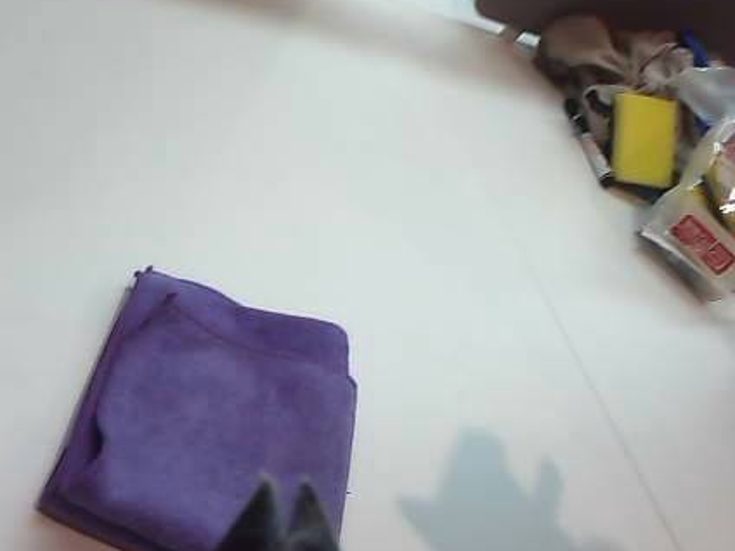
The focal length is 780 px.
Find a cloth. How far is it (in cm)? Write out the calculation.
Location: (208, 413)
Edges: (82, 395), (347, 476)
Size in the image = sqrt((347 - 82)^2 + (476 - 395)^2) = 277 px
True size ≈ 14.9 cm
Depth = focal length * true size / size in the image = 780 * 14.9 / 277 = 42.0 cm
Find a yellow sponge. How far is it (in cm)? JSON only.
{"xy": [643, 134], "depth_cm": 92.0}
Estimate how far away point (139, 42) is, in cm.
60.9
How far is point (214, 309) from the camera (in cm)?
46.6
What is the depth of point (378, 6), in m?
0.878
